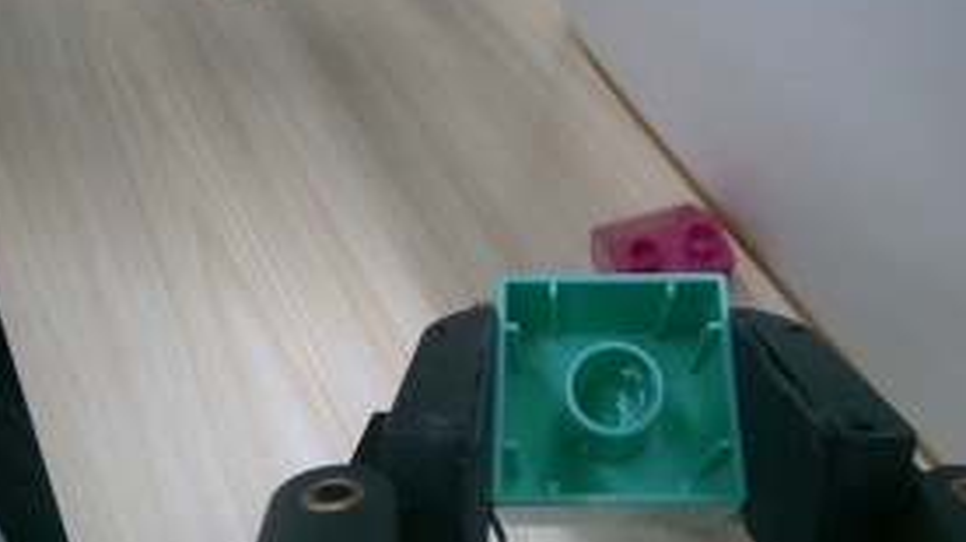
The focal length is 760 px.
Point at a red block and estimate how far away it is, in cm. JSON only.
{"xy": [666, 239], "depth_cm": 20.4}
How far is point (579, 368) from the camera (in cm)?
9.3
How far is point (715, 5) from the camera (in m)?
0.180
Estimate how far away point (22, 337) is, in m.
0.237
